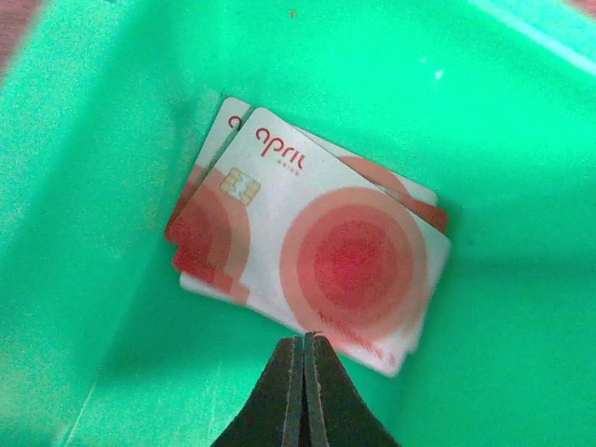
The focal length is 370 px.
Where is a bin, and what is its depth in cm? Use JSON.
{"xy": [516, 339], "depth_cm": 10.1}
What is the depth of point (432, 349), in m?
0.124
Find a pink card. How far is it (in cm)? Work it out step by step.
Location: (282, 223)
Opposite edges: (207, 177), (420, 317)
Apparent span = sqrt((420 - 207)**2 + (317 - 177)**2) = 255 px
Actual span ~ 8.8 cm
Distance = focal length * actual span / apparent span = 370 * 8.8 / 255 = 12.8 cm
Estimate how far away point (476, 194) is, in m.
0.125
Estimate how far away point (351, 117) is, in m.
0.111
